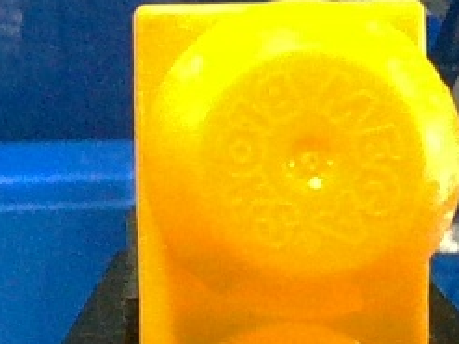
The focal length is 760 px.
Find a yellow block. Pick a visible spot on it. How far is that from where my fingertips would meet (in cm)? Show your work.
Where the fingertips would meet: at (254, 284), depth ~ 10.0 cm
Yellow block: at (294, 264), depth ~ 6.7 cm
Forward = object depth - fingertip depth = 6.7 - 10.0 = -3.3 cm
Right of the fingertips ~ 0.1 cm
Down from the fingertips ~ -0.9 cm
Straight-line distance = sqrt(forward**2 + right**2 + down**2) = sqrt((-3.3)**2 + 0.1**2 + (-0.9)**2) = 3.4 cm
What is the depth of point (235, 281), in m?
0.070
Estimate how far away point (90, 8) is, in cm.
72.7
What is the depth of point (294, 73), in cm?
6.4
